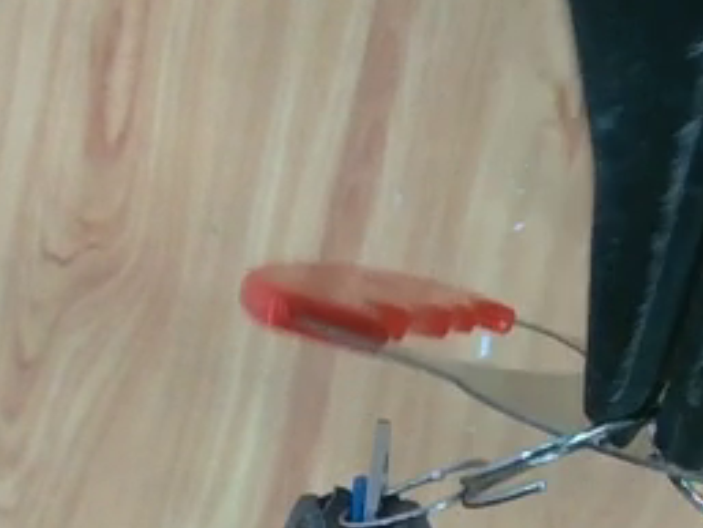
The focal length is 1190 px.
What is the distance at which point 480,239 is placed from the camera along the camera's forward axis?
37.3 centimetres

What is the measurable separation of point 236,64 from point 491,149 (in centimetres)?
9.2

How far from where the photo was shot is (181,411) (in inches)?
16.03

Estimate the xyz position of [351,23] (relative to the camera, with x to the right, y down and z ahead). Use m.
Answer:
(0.000, -0.076, 0.389)

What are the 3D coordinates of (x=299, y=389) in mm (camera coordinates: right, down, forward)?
(-17, 42, 393)

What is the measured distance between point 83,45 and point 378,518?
0.324m

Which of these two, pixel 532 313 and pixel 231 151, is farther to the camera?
pixel 231 151

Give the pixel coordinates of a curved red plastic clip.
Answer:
(373, 299)

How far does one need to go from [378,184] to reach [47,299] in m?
0.130

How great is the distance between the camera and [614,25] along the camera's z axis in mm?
81

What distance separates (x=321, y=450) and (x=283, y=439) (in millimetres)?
14

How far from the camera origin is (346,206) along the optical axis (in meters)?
0.388

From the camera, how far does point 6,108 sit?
432mm

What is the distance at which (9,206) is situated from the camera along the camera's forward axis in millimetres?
432

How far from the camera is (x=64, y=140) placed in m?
0.424

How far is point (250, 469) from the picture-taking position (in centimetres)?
39.8
